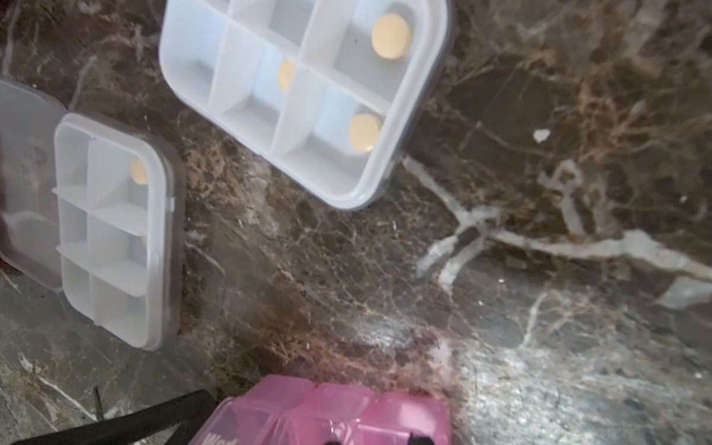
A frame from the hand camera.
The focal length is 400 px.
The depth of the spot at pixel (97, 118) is 181 millimeters.
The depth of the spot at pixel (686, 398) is 106 millimeters.
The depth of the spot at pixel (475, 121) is 118 millimeters.
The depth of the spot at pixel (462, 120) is 119 millimeters.
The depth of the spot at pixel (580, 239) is 111 millimeters.
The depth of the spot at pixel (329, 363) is 163 millimeters.
